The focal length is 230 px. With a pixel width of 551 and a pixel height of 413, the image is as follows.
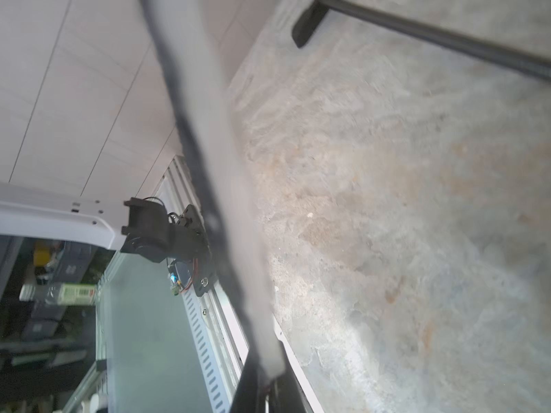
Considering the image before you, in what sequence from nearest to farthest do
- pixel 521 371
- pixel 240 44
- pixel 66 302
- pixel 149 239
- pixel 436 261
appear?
pixel 521 371
pixel 436 261
pixel 149 239
pixel 240 44
pixel 66 302

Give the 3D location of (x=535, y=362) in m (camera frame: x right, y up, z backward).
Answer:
(0.198, -0.111, -0.180)

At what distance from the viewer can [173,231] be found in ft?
1.41

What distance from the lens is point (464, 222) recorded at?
0.23 m

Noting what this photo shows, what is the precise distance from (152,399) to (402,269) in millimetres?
531

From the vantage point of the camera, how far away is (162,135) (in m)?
0.65

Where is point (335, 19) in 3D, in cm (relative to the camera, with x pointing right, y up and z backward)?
(10.3, 30.5, -42.9)

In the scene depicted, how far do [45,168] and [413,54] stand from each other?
0.80 meters

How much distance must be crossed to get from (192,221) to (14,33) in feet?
1.49

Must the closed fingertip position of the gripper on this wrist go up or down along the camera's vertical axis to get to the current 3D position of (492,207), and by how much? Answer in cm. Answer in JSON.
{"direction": "up", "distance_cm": 5.4}

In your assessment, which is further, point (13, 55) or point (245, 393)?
point (13, 55)

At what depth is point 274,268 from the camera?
0.36 m

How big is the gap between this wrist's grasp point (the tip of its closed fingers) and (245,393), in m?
0.03

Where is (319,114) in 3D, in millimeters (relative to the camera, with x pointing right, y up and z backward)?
(69, 139, -388)

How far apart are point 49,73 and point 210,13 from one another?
365mm

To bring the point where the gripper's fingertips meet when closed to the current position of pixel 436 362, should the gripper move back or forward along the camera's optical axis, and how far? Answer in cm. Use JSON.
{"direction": "forward", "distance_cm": 12.1}

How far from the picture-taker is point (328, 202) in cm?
33.2

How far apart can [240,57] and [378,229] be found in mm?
573

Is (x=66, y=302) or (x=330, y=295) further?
(x=66, y=302)

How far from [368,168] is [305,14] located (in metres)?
0.32

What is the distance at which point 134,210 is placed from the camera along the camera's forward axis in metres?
0.37

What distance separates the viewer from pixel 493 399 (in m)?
0.19

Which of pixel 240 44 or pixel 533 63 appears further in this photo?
pixel 240 44

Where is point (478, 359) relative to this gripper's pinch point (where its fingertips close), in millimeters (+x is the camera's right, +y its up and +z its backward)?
(176, -65, -106)

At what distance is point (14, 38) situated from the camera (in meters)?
0.42

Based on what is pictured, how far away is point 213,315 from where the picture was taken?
1.318 ft

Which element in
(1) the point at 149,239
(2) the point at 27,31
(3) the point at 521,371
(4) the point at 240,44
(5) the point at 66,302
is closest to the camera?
(3) the point at 521,371
